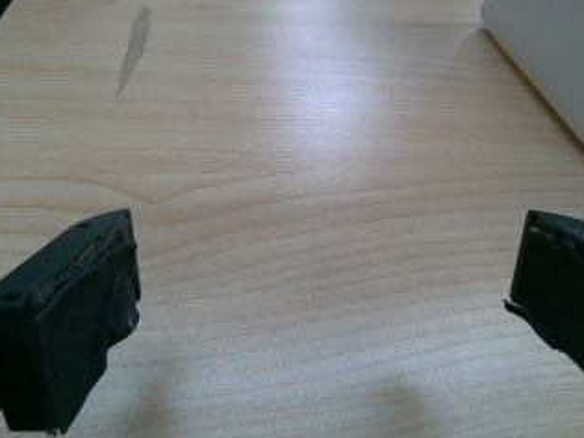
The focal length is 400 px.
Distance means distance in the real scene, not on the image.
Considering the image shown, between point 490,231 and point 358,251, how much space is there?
0.06 m

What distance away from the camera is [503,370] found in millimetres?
123

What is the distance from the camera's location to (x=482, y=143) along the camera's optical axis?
0.641 feet

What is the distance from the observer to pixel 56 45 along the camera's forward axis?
20.8cm

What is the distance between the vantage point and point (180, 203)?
15.0cm

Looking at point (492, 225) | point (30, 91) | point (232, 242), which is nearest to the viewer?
point (232, 242)

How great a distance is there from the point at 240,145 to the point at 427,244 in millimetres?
87

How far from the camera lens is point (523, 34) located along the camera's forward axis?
0.761ft

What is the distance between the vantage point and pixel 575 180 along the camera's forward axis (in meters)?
0.19

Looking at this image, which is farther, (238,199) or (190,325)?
(238,199)

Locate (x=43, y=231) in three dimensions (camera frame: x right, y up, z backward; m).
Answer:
(-0.085, -0.004, -0.135)

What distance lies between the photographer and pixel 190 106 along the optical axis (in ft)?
0.61

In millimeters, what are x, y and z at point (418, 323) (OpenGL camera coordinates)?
(40, -34, -129)

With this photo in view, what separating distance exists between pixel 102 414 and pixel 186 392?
0.02 meters

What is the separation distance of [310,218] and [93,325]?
0.308 feet

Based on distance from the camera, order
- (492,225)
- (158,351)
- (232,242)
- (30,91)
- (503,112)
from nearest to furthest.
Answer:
1. (158,351)
2. (232,242)
3. (492,225)
4. (30,91)
5. (503,112)

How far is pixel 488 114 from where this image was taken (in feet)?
0.70

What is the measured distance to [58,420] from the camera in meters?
0.06

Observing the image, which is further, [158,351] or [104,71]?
[104,71]

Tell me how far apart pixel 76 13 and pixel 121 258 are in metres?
0.22

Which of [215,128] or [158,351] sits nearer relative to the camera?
[158,351]

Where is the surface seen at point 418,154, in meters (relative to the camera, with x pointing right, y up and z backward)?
(0.057, 0.029, -0.184)
